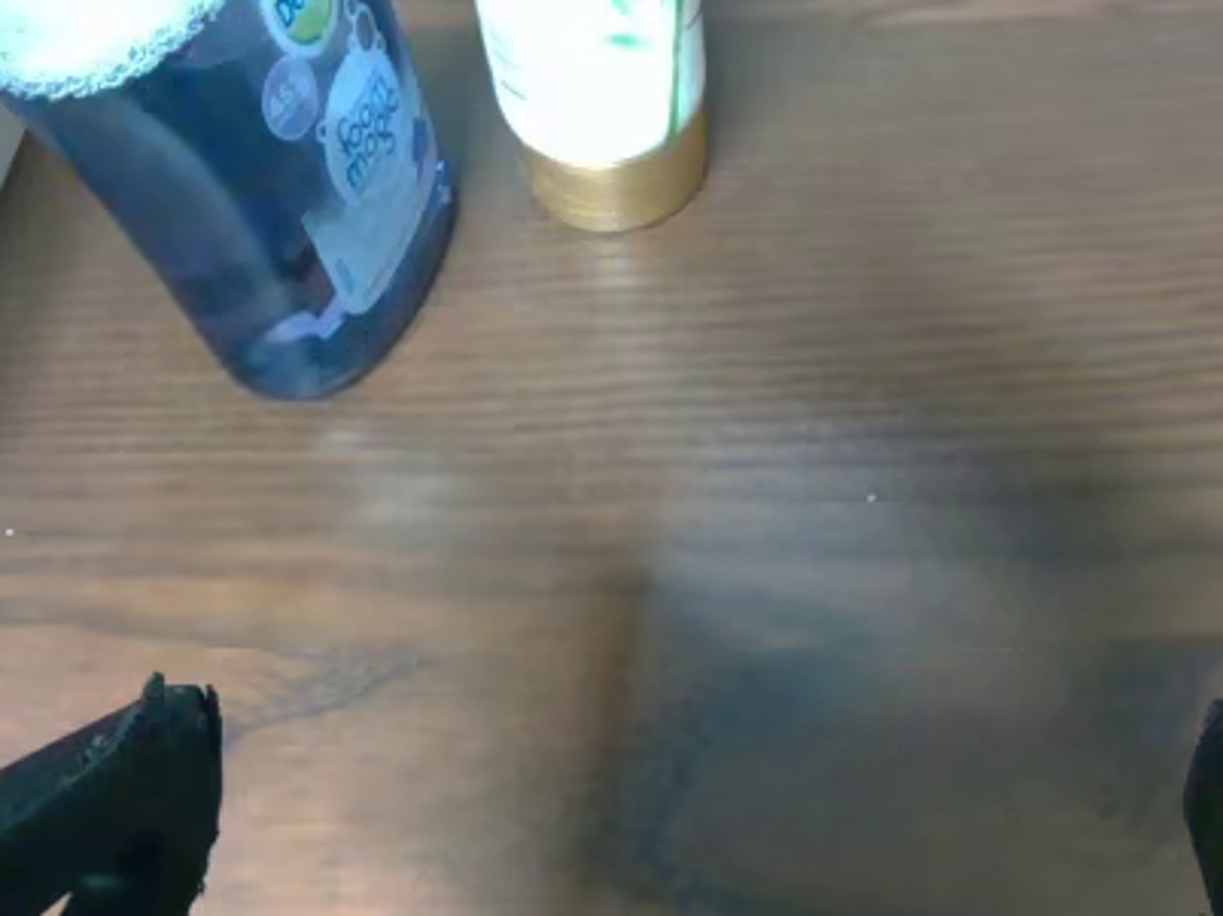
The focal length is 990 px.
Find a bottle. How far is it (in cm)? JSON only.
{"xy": [171, 19], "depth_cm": 15.1}
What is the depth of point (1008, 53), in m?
0.27
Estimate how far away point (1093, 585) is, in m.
0.19
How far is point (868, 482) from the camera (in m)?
0.21
